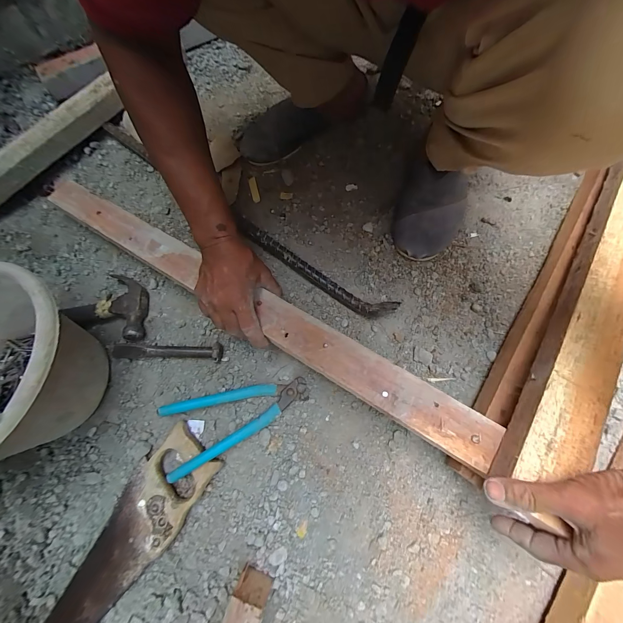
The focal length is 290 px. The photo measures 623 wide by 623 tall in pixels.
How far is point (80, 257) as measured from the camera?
552 millimetres

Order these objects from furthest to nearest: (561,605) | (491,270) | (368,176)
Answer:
1. (368,176)
2. (491,270)
3. (561,605)

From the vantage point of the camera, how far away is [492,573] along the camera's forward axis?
358 mm

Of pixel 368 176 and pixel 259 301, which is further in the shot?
pixel 368 176

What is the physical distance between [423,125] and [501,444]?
1.974 ft

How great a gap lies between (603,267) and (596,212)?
0.417 feet

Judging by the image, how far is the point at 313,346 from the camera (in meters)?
0.377

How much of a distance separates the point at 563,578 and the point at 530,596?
0.047 m

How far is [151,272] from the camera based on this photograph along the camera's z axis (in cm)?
52.7

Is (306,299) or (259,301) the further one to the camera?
(306,299)

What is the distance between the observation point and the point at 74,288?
0.529 meters

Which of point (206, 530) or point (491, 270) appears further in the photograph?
point (491, 270)

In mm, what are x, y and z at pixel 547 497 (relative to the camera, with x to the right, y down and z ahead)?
(194, 153, 237)

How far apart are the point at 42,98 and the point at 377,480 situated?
1050 mm

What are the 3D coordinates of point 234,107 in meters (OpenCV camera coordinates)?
(-0.168, -0.447, 0.630)

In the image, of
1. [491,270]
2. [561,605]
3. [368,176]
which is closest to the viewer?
[561,605]

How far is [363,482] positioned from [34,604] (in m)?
0.496

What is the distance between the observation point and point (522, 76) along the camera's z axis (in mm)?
164

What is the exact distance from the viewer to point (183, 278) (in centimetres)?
43.3

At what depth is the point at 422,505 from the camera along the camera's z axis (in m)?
0.380

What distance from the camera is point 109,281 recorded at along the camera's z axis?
530 mm

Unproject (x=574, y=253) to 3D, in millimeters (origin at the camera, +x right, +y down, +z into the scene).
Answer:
(384, -85, 421)

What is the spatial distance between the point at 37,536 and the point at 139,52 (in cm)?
64.7
